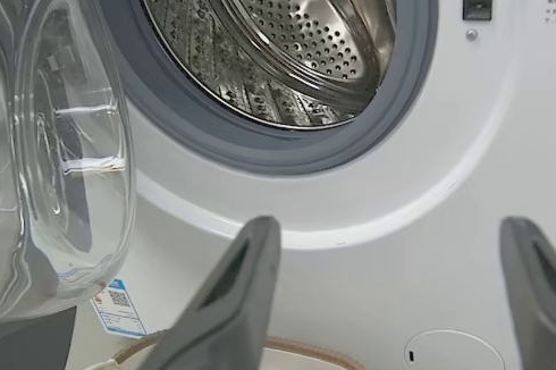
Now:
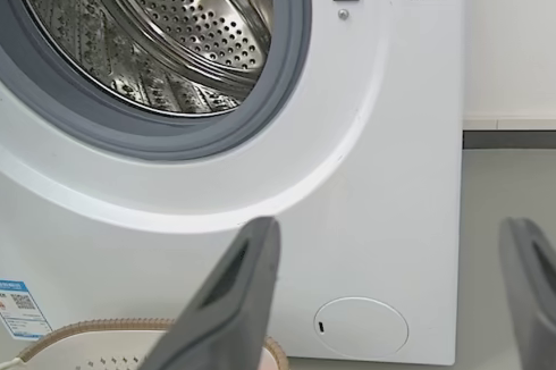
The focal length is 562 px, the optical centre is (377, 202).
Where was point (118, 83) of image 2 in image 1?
[223, 89]
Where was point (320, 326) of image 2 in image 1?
[410, 355]
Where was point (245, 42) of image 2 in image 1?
[347, 52]
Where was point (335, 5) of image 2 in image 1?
[464, 24]
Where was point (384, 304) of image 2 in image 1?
[481, 340]
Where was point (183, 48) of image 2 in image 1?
[285, 55]
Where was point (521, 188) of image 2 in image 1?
out of view
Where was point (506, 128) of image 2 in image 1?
out of view
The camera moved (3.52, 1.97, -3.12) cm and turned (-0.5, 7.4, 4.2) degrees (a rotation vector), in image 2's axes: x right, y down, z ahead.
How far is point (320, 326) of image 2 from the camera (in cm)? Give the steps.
In image 1: (410, 355)
Lens distortion: small
Corrected for the turn = (410, 355) rotated by (0.5, -7.4, -4.2) degrees = (348, 350)
Disparity in x = 348 - 320 = 28 px
Pixels from centre = 348 - 377 = -29 px
Depth = (focal length * move right - pixels from centre * move ahead) / disparity = (562 * 3.52 - (-29) * (-3.12)) / 28 = (1978.24 - 90.48) / 28 = 1887.76 / 28 = 67.4 cm
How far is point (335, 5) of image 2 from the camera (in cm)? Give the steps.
In image 1: (464, 24)
Lens distortion: small
Corrected for the turn = (464, 24) rotated by (0.5, -7.4, -4.2) degrees = (378, 17)
Disparity in x = 378 - 335 = 43 px
Pixels from centre = 378 - 377 = 1 px
Depth = (focal length * move right - pixels from centre * move ahead) / disparity = (562 * 3.52 - 1 * (-3.12)) / 43 = (1978.24 - (-3.12)) / 43 = 1981.36 / 43 = 46.1 cm
